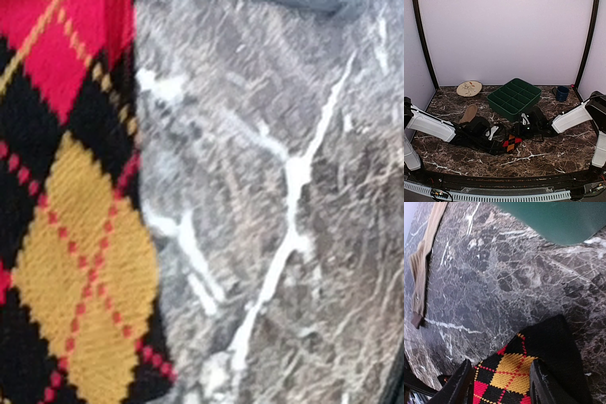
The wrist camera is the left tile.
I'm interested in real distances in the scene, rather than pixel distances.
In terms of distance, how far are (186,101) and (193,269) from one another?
0.052m

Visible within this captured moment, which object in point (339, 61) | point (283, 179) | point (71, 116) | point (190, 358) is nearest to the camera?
point (71, 116)

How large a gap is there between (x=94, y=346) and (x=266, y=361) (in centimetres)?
8.4

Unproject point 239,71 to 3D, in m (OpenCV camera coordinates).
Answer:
(0.014, -0.046, 0.192)

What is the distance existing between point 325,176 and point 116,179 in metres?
0.123

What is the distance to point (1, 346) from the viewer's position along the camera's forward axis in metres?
0.095

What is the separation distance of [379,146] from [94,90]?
18.4 centimetres

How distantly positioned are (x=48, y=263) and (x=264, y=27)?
145 mm

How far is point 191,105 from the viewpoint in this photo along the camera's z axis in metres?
0.169

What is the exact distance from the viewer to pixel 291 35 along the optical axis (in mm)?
226

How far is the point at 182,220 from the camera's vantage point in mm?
157

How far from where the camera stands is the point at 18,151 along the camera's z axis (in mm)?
109

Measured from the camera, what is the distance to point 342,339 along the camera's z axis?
0.705 feet

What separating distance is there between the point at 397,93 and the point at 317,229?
0.463 ft

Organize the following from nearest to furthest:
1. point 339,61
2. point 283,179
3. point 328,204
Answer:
1. point 283,179
2. point 328,204
3. point 339,61

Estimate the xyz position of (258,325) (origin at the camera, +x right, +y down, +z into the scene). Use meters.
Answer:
(0.019, 0.039, 0.175)

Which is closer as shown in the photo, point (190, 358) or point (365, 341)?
point (190, 358)

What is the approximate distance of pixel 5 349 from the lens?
95mm

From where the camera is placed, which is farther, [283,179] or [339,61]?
[339,61]

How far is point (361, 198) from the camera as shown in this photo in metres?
0.245

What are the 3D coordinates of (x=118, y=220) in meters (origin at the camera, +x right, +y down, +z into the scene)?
(-0.018, 0.004, 0.118)

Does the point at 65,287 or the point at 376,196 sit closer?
the point at 65,287

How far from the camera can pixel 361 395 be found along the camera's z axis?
222 millimetres
